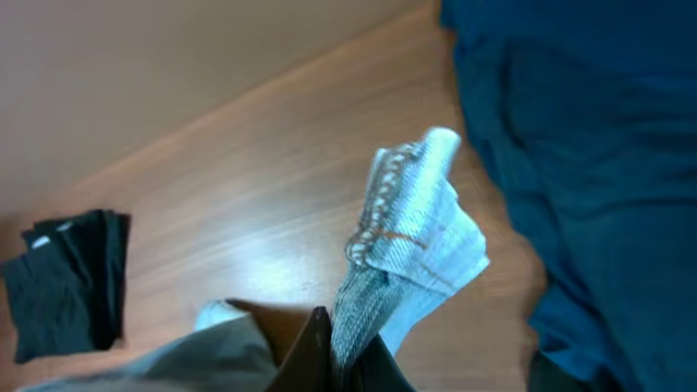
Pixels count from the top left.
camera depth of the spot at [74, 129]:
56.6 centimeters
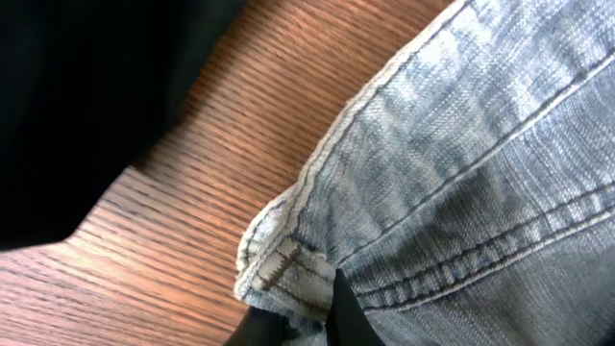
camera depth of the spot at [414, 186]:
9.4 centimeters
